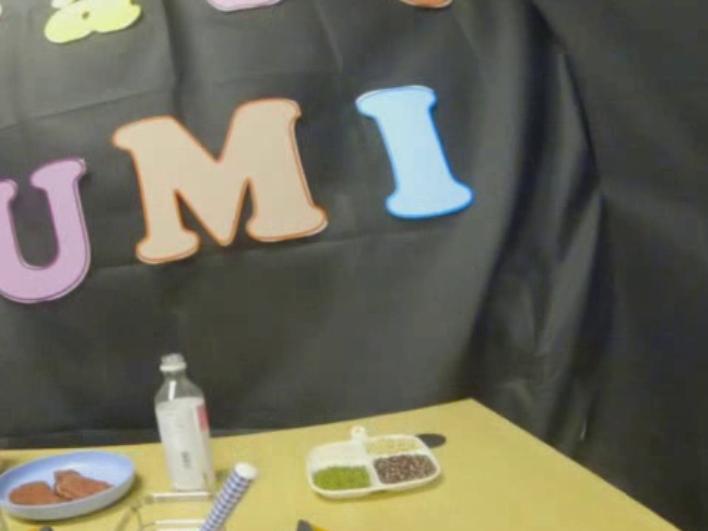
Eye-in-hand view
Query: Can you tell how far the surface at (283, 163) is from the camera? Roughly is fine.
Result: 92 centimeters
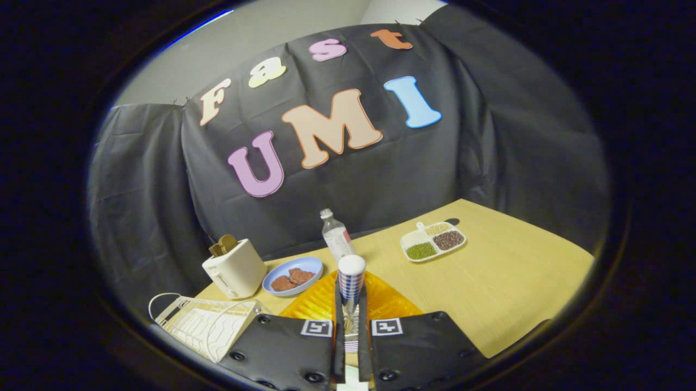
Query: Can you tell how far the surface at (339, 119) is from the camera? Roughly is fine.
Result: 69 centimeters
